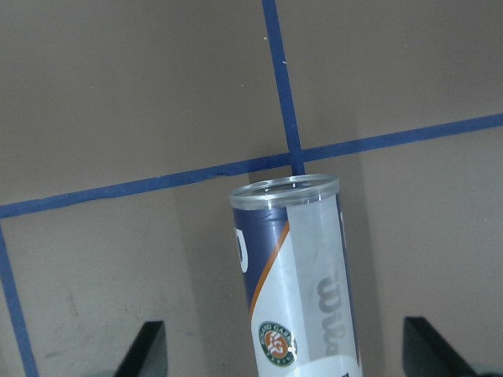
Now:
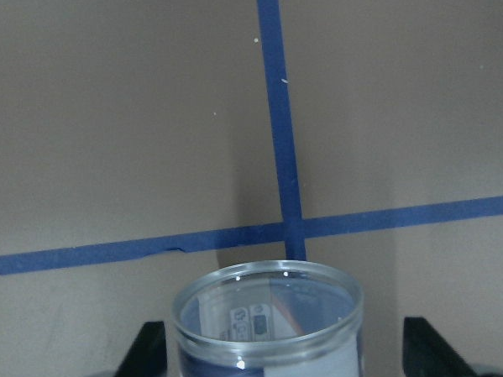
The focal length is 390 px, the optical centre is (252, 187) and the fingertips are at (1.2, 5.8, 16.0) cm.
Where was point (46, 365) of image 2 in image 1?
[143, 256]
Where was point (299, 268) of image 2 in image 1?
[302, 179]
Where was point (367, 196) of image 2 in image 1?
[341, 132]
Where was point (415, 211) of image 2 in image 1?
[372, 140]
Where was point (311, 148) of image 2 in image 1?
[304, 104]
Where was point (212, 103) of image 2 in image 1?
[239, 79]
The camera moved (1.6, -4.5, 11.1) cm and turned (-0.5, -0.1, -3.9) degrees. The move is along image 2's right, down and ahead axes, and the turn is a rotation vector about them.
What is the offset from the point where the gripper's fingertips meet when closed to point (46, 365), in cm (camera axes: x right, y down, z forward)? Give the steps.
Same point in image 1: (143, 256)
Lens distortion: small
With the camera's turn undone = (143, 256) rotated by (0.5, 0.1, 3.9) degrees = (140, 245)
Disparity in y = 245 - 365 = -120 px
Pixels from centre = 245 - 187 = 58 px
Depth = (focal length * move down - pixels from centre * move ahead) / disparity = (390 * (-4.5) - 58 * 11.1) / (-120) = (-1755 - 643.8) / (-120) = -2398.8 / (-120) = 20.0 cm
Right of the camera = (x - centre x) * depth / focal length = (46 - 252) * 20.0 / 390 = -10.6 cm
Down from the camera = (y - centre y) * depth / focal length = (365 - 187) * 20.0 / 390 = 9.1 cm
Offset = (right, down, depth) - fingertips = (-10.6, 9.1, 20.0) - (1.2, 5.8, 16.0) = (-11.8, 3.3, 4.0) cm
Between the fingers? no
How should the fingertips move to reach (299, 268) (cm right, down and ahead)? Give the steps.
Same point in image 1: (302, 179)
Lens distortion: small
With the camera's turn undone = (302, 179) rotated by (0.5, 0.1, 3.9) degrees = (303, 179)
Disparity in y = 179 - 268 = -89 px
Pixels from centre = 179 - 187 = -8 px
Depth = (focal length * move down - pixels from centre * move ahead) / disparity = (390 * (-4.5) - (-8) * 11.1) / (-89) = (-1755 - (-88.8)) / (-89) = -1666.2 / (-89) = 18.7 cm
Right of the camera = (x - centre x) * depth / focal length = (299 - 252) * 18.7 / 390 = 2.3 cm
Down from the camera = (y - centre y) * depth / focal length = (268 - 187) * 18.7 / 390 = 3.9 cm
Offset = (right, down, depth) - fingertips = (2.3, 3.9, 18.7) - (1.2, 5.8, 16.0) = (1.1, -1.9, 2.7) cm
Between the fingers? no
